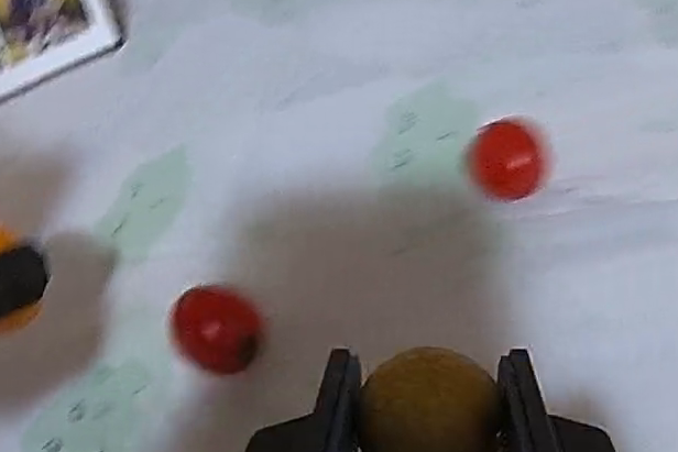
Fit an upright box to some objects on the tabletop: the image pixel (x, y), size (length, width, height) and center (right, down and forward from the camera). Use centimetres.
- red cherry tomato: [216, 328], [2.3, 2.2, 2.4], [-3.5, 3.4, 20.2] cm
- red cherry tomato: [507, 160], [2.5, 2.0, 2.1], [5.7, -1.9, 22.1] cm

